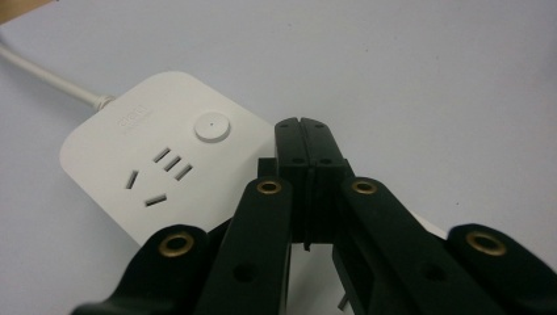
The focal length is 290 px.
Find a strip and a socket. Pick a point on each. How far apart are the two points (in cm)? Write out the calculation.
Strip: at (105, 164), depth ≈ 11.1 cm
Socket: at (158, 173), depth ≈ 10.9 cm
Difference in the image plane ≈ 2.2 cm
Depth difference = 11.1 - 10.9 = 0.2 cm
Distance = sqrt(difference in the image plane^2 + depth difference^2) = sqrt(2.2^2 + 0.2^2) = 2.2 cm
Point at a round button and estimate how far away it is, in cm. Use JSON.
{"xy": [212, 126], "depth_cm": 11.9}
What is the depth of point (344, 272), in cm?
7.7
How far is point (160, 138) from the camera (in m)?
0.118
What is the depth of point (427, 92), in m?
0.176
